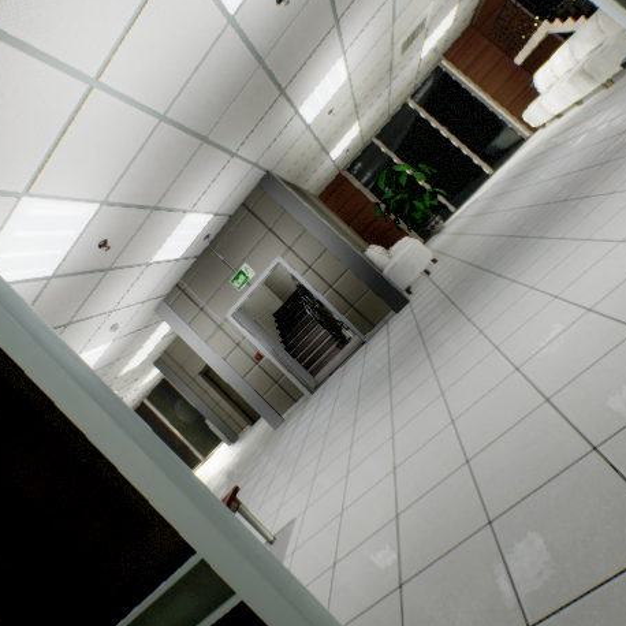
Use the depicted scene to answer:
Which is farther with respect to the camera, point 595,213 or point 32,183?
point 595,213

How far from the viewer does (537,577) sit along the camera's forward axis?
5.08ft

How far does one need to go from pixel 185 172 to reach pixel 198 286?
11.0ft

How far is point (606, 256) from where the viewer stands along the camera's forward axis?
3.03 m

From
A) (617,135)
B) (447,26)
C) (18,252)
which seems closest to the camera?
(18,252)

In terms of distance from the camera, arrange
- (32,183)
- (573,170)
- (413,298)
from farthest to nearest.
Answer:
(413,298) → (573,170) → (32,183)

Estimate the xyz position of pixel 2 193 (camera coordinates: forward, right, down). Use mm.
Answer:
(2889, -2242, -859)

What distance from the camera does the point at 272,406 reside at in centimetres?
827

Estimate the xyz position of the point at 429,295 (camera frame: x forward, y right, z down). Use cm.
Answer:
(656, 165, -25)

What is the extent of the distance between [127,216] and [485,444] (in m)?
4.08

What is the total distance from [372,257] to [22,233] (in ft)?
20.6

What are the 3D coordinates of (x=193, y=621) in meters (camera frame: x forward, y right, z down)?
(0.90, -0.25, 0.63)

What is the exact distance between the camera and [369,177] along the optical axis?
43.9ft

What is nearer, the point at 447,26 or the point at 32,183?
the point at 32,183

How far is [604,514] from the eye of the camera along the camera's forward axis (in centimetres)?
155

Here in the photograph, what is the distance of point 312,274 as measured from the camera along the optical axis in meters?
7.71

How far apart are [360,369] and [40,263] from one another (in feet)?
14.1

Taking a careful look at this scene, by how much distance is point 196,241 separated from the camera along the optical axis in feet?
23.6

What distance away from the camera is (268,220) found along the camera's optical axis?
7.65 m

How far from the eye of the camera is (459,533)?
6.59 feet

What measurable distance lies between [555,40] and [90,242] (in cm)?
1308

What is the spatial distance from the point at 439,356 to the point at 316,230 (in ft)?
13.2
